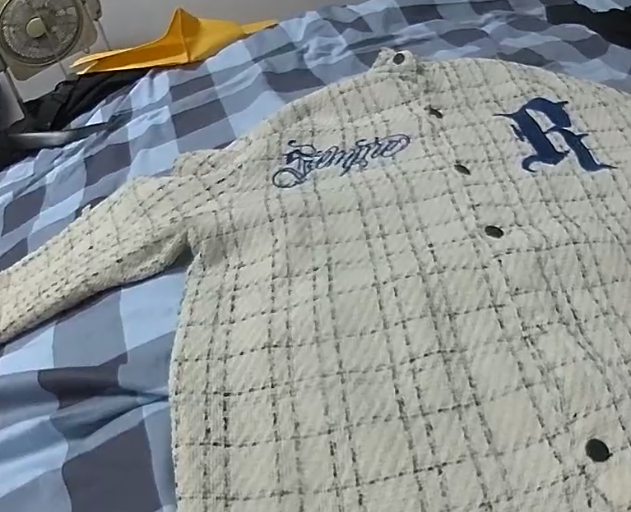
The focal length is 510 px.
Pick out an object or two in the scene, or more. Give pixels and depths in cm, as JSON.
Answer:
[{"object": "yellow cloth", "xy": [168, 43], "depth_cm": 92.4}, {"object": "cream checked shirt", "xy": [423, 327], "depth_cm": 33.8}, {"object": "small fan", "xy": [36, 19], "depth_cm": 156.8}]

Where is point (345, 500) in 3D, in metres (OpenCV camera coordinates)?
(0.016, 0.138, 0.263)

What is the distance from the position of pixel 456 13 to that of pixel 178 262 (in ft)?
2.555

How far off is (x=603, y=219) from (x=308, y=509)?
0.334 meters

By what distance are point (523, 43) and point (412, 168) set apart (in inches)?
18.12

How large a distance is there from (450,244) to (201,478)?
0.835 ft

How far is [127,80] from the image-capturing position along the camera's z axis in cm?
95.5

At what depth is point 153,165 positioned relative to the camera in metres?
0.674

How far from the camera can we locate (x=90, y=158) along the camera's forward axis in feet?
2.523

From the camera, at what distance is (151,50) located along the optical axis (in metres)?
0.937

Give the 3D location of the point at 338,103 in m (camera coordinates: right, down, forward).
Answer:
(0.025, -0.189, 0.605)

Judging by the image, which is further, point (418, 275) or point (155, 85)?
point (155, 85)

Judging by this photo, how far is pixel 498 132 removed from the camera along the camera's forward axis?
20.08 inches

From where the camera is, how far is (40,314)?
47.1cm

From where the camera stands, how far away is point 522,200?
422mm

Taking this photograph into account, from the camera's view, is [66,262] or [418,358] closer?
[418,358]

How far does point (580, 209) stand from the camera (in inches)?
15.84

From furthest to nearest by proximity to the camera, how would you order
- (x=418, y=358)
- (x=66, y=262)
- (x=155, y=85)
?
(x=155, y=85), (x=66, y=262), (x=418, y=358)
